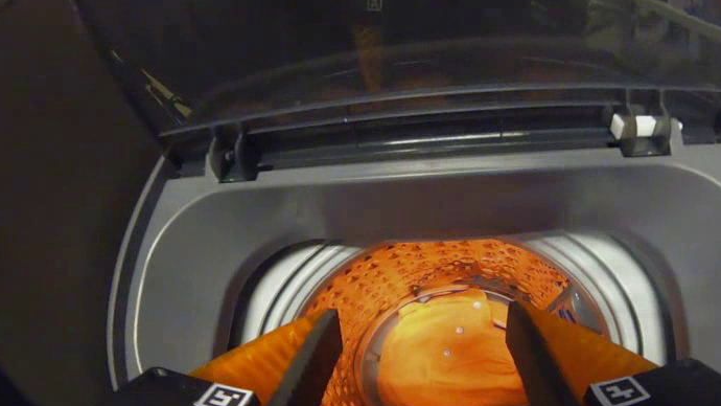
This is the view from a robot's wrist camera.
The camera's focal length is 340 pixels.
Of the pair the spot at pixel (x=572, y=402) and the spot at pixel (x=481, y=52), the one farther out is the spot at pixel (x=481, y=52).
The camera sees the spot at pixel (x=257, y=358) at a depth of 4.3 inches.
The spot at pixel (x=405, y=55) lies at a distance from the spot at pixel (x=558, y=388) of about 8.4 inches.
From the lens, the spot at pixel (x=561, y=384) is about 3.0 inches away.
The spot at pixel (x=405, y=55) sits 7.6 inches from the camera.
